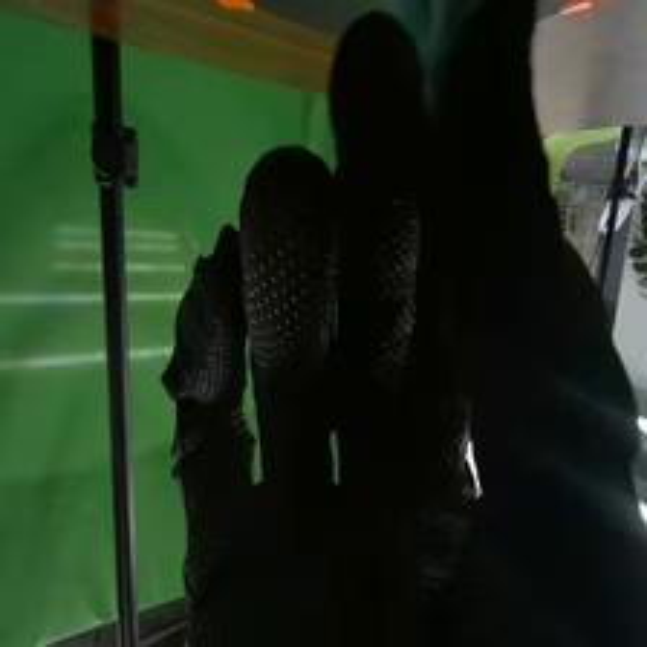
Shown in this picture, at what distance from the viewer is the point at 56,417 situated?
1018 millimetres

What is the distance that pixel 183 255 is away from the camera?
1.12m

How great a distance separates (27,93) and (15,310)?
0.35 meters

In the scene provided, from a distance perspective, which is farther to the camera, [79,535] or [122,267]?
[79,535]

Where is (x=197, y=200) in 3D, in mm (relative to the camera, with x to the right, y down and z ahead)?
(-447, -235, 1130)

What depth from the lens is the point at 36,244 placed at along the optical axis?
945 millimetres

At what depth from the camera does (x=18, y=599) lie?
102.1 cm

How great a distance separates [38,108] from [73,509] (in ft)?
2.32

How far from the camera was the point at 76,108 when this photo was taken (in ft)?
3.12

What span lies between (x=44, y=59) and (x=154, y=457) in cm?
74.9

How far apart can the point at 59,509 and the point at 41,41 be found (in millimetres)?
799

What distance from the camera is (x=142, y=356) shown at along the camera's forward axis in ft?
3.58

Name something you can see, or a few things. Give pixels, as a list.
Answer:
- blurred teal flower [440,24]

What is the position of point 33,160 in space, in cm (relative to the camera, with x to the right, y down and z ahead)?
(-83.3, -25.7, 91.9)

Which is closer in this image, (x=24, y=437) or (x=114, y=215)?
(x=114, y=215)

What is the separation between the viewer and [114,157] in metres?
0.29

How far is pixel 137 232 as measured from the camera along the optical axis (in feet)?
3.41
